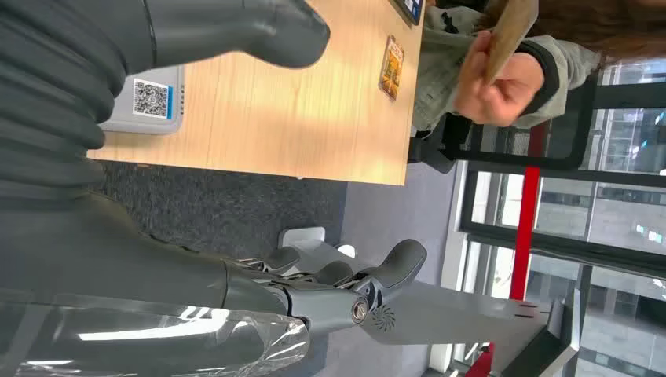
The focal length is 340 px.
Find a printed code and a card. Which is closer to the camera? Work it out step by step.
Printed code: pixel (151, 92), depth ≈ 23.3 cm
Card: pixel (394, 54), depth ≈ 55.7 cm
Depths: 23.3 < 55.7
Closer: printed code
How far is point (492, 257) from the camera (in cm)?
425.2
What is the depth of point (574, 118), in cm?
102.6
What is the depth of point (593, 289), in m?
3.496
